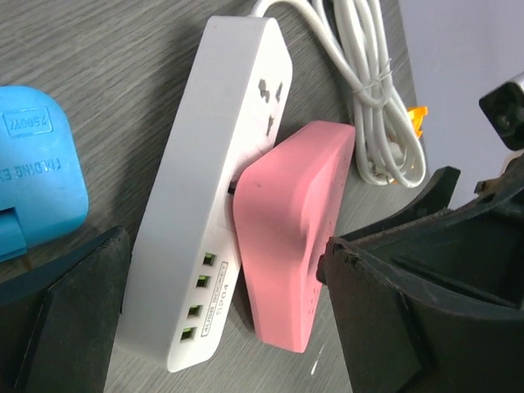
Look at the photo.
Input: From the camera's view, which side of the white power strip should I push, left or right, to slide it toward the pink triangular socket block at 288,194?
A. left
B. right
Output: A
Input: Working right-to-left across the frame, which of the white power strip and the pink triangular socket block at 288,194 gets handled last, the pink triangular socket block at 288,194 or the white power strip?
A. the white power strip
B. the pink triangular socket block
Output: A
